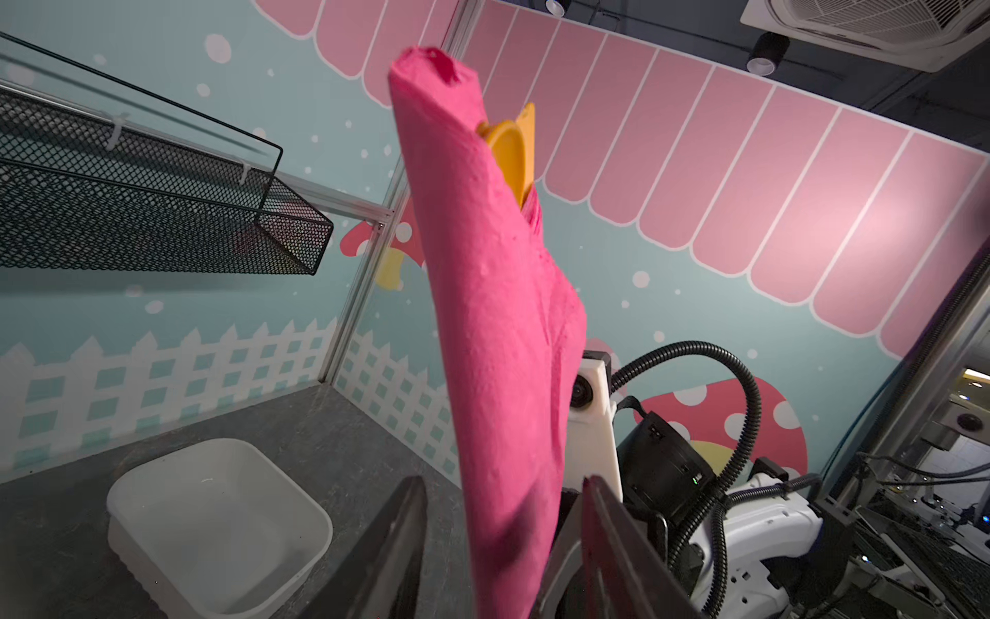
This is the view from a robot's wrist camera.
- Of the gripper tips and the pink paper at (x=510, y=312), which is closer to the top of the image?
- The pink paper at (x=510, y=312)
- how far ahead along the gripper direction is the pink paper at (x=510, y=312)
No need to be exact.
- Roughly 0.01 m
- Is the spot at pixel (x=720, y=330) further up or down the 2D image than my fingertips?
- Up
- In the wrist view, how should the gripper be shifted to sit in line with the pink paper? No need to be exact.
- Right: 0.00 m / up: 0.05 m
